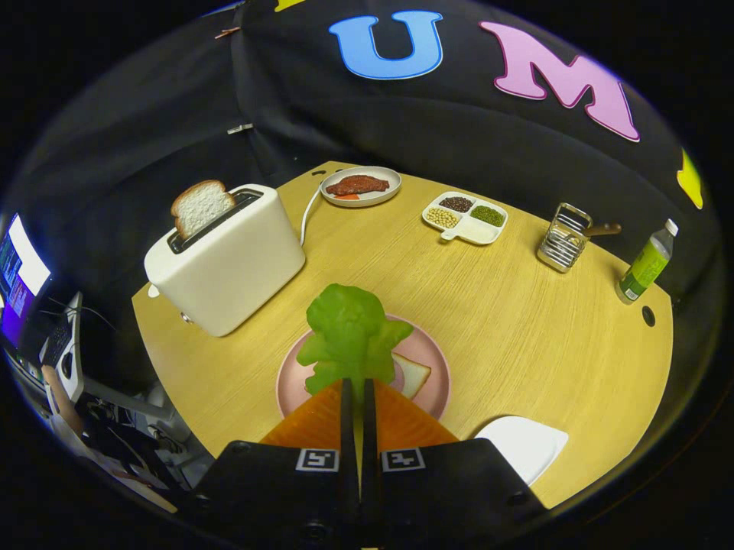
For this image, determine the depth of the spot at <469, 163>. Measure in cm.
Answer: 54.0 cm
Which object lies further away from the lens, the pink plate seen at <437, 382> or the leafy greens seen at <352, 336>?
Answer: The pink plate
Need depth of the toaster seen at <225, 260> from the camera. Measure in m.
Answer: 0.284 m
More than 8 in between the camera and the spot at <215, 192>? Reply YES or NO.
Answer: YES
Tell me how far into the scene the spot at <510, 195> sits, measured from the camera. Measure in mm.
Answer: 531 mm
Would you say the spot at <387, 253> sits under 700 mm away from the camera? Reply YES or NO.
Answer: YES
